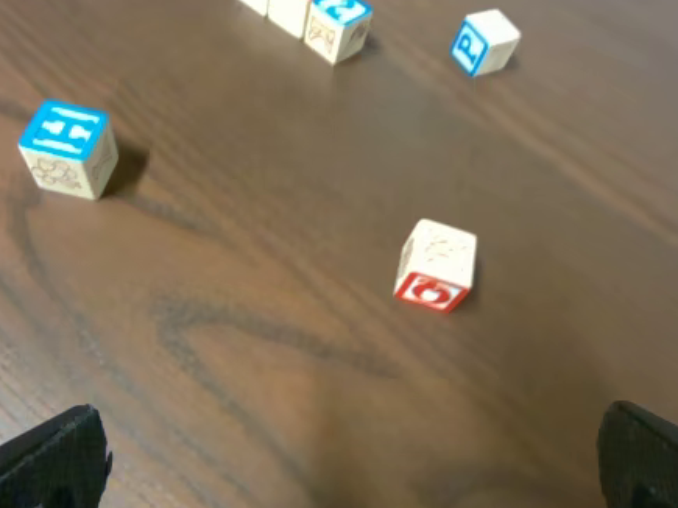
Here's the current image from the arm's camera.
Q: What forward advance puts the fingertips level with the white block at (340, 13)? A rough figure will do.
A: Roughly 28 cm
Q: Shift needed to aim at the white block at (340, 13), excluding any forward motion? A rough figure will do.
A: Left: 0 cm and up: 8 cm
